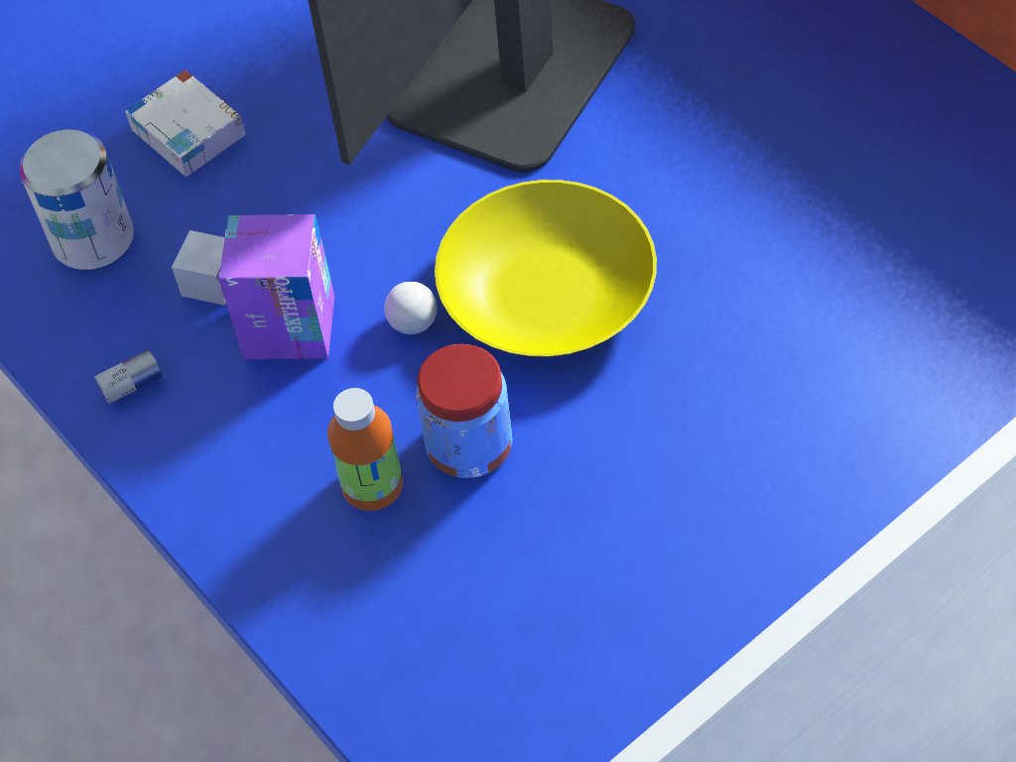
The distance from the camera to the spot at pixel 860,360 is 1.55 meters.
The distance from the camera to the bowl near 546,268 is 1.62 meters.
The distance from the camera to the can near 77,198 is 1.57 meters.
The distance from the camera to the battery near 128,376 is 1.56 meters.
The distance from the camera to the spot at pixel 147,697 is 2.18 meters.
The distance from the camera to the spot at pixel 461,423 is 1.44 meters.
